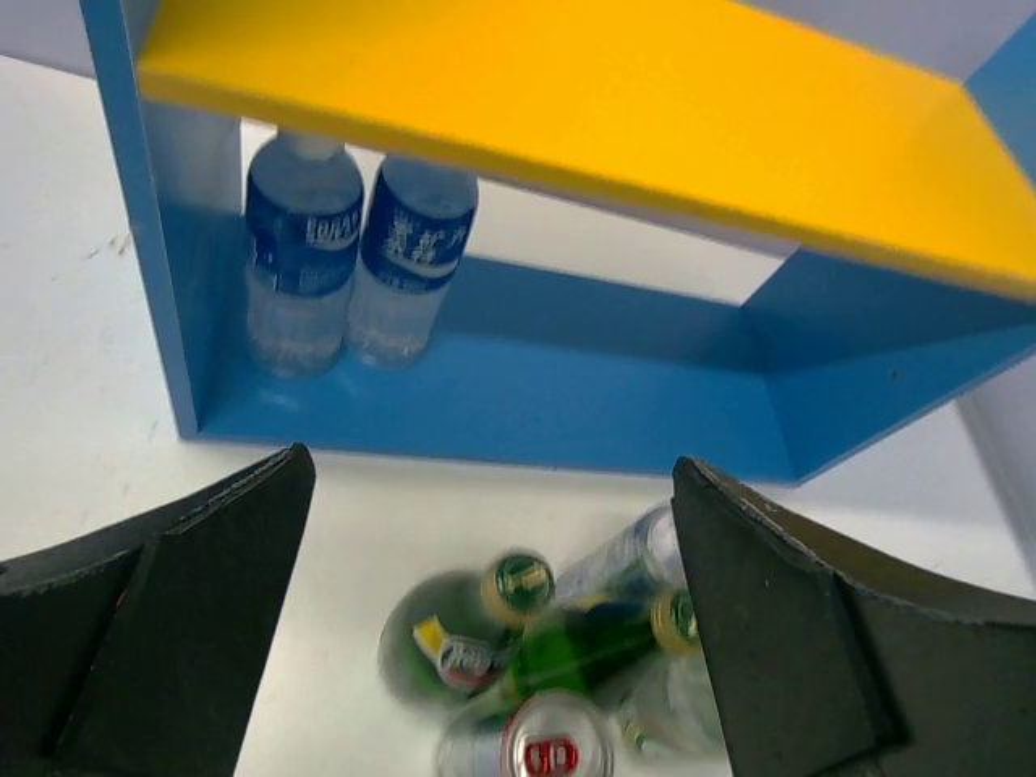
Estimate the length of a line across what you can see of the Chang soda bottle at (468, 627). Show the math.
Real size ≈ 5.8 cm
Edges: (415, 590), (509, 656)
Apparent size = √((509 - 415)² + (656 - 590)²) = 115 px
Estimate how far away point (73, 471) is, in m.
0.385
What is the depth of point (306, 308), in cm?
39.1
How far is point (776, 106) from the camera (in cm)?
33.6
